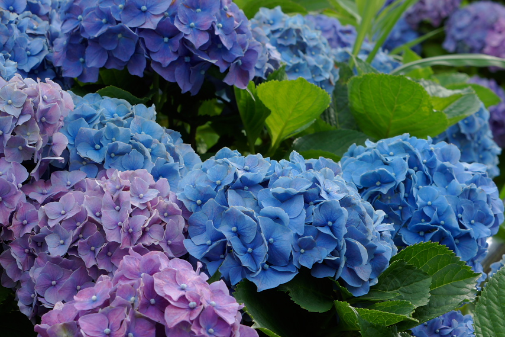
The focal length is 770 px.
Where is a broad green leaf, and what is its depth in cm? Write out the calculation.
Pixel: (394, 107)
Endpoints: (349, 92), (447, 125)
Size in pixels = √((447 - 349)² + (125 - 92)²) = 103 px
True size ≈ 9.5 cm
Depth = focal length · true size / size in pixels = 770 · 9.5 / 103 = 71.0 cm
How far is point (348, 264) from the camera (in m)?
0.518
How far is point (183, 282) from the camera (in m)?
0.470
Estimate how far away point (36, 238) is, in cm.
52.0
